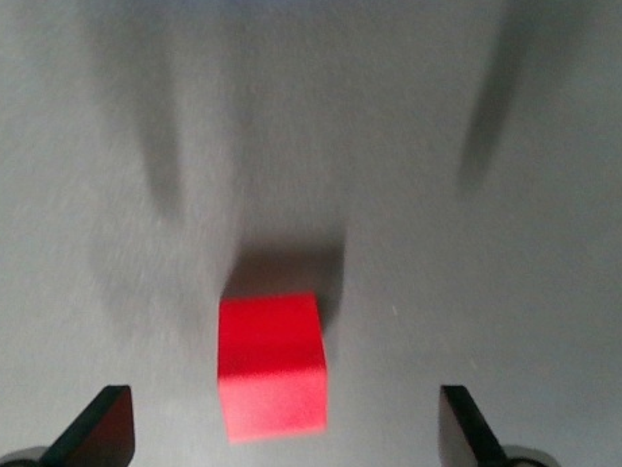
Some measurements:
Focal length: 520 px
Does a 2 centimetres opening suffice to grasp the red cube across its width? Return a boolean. False
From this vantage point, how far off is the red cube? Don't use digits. Sixteen centimetres
